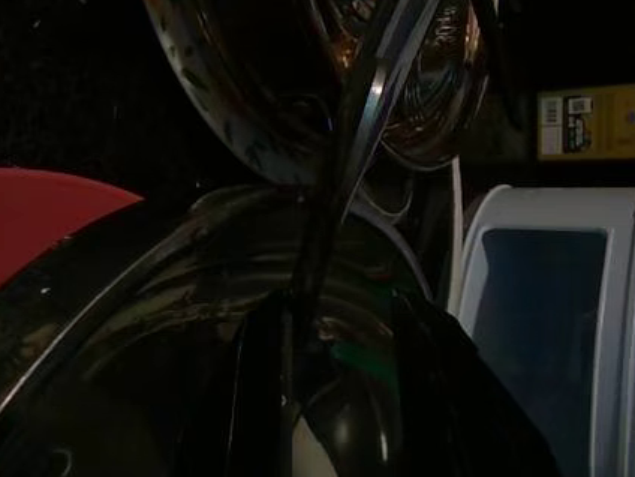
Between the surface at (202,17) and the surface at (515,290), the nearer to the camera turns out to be the surface at (202,17).
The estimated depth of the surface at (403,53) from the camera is 8.9 cm.
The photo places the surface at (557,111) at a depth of 56.8 cm.
